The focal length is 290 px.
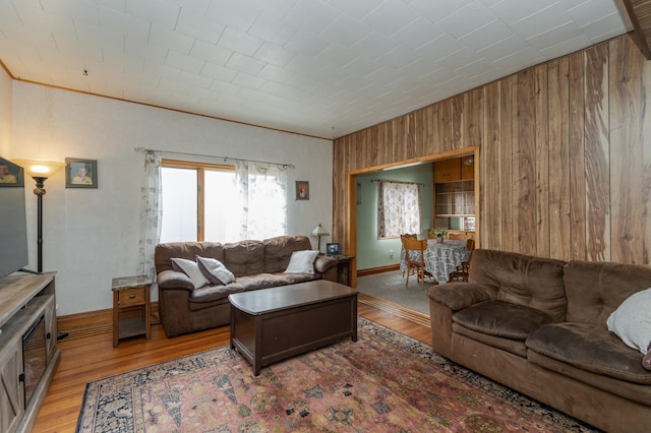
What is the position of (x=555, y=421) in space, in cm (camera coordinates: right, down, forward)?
(147, 131, 187)

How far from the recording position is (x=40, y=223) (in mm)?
3033

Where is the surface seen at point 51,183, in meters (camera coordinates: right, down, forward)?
(-3.05, -0.37, 3.26)

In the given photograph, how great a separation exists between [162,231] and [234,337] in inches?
80.4

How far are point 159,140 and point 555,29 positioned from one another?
14.2 ft

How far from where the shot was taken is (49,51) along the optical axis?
2.54 metres

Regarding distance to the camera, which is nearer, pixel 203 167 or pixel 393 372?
pixel 393 372

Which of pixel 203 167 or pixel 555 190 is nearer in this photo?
pixel 555 190

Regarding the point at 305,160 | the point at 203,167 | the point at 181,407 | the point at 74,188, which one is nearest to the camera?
the point at 181,407

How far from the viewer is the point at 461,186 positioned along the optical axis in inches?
283

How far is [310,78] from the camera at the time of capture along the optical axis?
306 cm

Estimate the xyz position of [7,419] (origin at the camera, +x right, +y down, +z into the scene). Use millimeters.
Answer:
(-1619, 1034, 1494)

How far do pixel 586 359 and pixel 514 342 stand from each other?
1.45ft

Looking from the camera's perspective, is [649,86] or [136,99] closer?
[649,86]

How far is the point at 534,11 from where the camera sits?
206 cm

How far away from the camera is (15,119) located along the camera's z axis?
3080mm

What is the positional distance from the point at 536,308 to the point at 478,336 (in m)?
0.63

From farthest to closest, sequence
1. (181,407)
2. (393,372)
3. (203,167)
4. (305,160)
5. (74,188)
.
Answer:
(305,160) > (203,167) > (74,188) > (393,372) > (181,407)

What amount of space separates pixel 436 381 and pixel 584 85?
2788mm

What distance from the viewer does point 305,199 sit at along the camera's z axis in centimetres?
524

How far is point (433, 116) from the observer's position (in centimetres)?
374

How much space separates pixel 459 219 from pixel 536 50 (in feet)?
16.9

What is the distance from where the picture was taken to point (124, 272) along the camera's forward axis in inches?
144
